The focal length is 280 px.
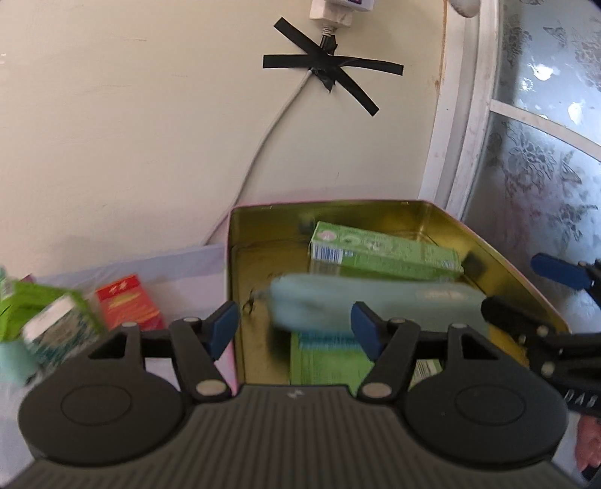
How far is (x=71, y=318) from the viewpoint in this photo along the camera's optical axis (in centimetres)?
16.0

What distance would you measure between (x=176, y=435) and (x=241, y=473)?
16 mm

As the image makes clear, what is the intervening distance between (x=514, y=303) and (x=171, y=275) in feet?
1.36

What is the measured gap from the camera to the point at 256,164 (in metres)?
0.36

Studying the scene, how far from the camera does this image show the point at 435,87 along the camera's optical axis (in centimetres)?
41.3

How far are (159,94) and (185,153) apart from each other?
0.275 feet

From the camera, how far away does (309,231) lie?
1.256ft

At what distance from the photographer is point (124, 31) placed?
204 mm

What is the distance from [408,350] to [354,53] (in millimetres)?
398

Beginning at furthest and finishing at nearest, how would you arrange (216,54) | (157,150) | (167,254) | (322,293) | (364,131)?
(364,131), (167,254), (157,150), (216,54), (322,293)

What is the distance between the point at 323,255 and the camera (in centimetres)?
34.8

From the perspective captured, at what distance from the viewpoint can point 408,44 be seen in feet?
1.14

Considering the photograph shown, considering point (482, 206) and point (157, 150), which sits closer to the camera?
point (157, 150)

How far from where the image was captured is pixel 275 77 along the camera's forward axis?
1.024 feet

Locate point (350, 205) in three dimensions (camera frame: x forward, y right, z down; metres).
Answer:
(0.377, 0.077, -0.049)

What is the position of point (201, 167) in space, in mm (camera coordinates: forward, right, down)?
(336, -118, -94)

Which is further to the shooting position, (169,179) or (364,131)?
(364,131)
